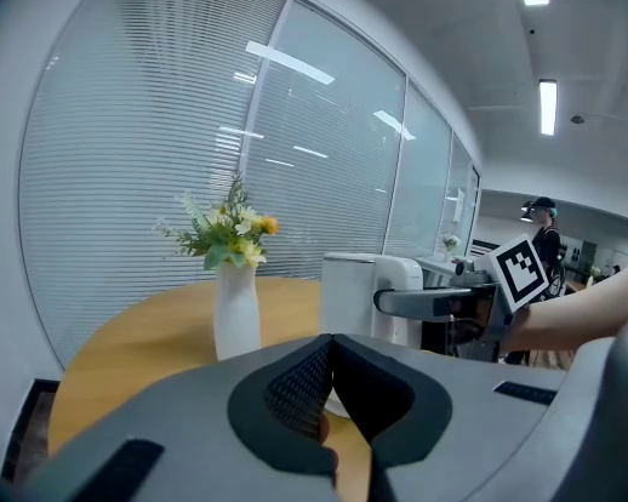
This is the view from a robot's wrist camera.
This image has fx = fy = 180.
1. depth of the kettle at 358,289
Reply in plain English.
The camera sees the kettle at 358,289 at a depth of 0.226 metres.
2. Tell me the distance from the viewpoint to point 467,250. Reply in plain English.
From where the picture was taken, point 467,250 is about 3.004 metres away.
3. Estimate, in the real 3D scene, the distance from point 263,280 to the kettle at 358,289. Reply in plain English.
The actual distance between point 263,280 and the kettle at 358,289 is close to 0.621 metres.
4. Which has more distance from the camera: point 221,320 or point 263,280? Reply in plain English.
Given point 263,280 and point 221,320, the farther one from the lens is point 263,280.
